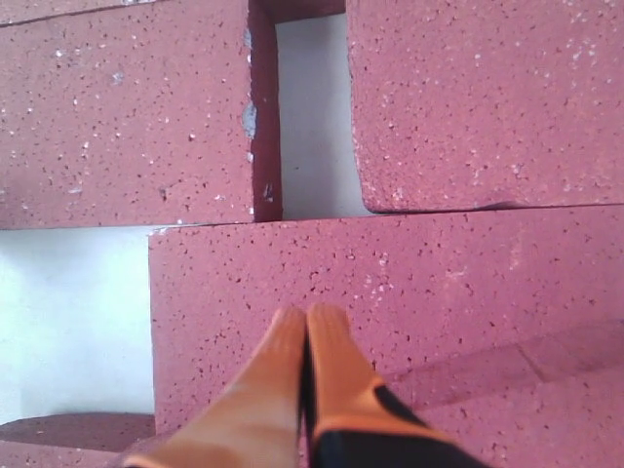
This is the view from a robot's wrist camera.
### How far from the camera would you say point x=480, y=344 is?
219 millimeters

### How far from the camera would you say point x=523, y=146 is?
215 millimeters

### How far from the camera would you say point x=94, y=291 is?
327 millimeters

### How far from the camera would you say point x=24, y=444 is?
282 millimeters

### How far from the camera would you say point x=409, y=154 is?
228 millimeters

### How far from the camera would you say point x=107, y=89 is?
270 millimeters

